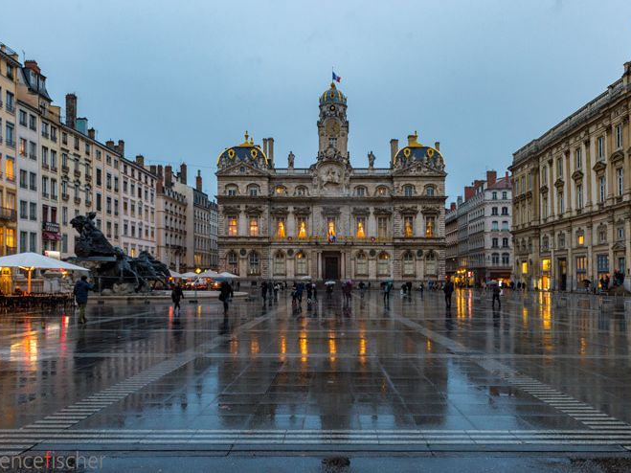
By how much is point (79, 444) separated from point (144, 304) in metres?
30.9

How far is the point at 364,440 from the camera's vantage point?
6.74 m

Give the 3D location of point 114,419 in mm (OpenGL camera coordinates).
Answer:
(-2647, -2417, -7787)

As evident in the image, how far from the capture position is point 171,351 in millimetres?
14294

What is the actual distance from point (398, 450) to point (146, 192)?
256 feet

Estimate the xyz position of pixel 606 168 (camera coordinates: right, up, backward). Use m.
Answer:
(25.22, 5.93, -49.95)

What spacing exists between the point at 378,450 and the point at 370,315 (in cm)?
2072

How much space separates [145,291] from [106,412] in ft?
113

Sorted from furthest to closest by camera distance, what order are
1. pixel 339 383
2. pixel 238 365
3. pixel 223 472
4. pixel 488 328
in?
pixel 488 328
pixel 238 365
pixel 339 383
pixel 223 472

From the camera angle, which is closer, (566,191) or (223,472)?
(223,472)

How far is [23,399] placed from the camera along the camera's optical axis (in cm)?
896

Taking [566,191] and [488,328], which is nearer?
[488,328]

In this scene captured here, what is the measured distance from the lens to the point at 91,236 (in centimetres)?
4008

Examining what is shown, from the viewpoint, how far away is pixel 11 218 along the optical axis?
47.7 metres

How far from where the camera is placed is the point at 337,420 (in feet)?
25.0

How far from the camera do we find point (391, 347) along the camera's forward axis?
14.9 meters

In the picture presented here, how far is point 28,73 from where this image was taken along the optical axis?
2177 inches

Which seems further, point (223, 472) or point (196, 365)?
point (196, 365)

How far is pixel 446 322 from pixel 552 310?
9.75 meters

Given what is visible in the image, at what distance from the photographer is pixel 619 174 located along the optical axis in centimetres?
4794

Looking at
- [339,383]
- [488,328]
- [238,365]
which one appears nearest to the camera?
[339,383]

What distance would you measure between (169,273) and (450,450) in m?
41.5

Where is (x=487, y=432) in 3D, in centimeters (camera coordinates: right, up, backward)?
(210, -238, -706)
